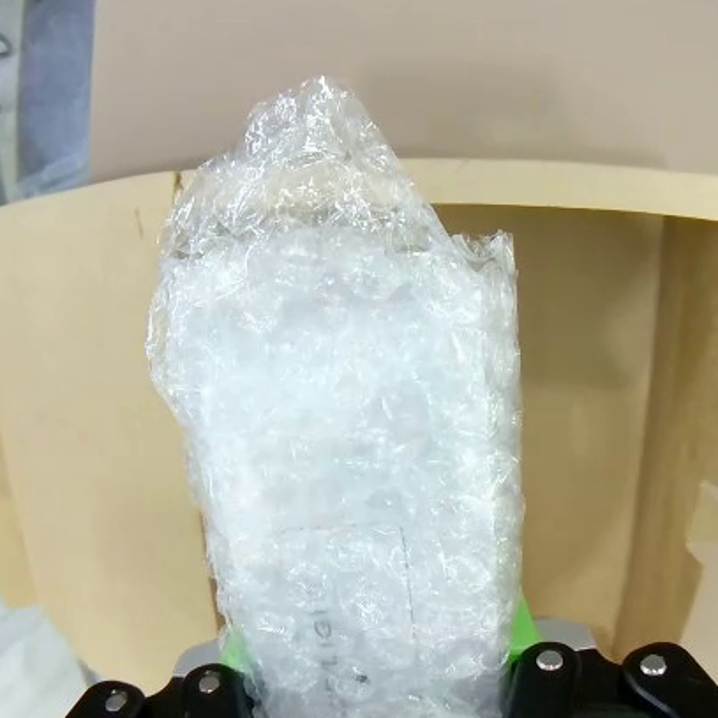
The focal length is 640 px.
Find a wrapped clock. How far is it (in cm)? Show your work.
Location: (346, 418)
Edges: (187, 453), (519, 435)
Size in pixels = √((519 - 187)² + (453 - 435)²) = 332 px
True size ≈ 5.1 cm
Distance from the camera = focal length × true size / size in pixels = 640 × 5.1 / 332 = 9.8 cm
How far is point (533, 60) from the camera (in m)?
0.24
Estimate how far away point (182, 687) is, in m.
0.10
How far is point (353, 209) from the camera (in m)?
0.09
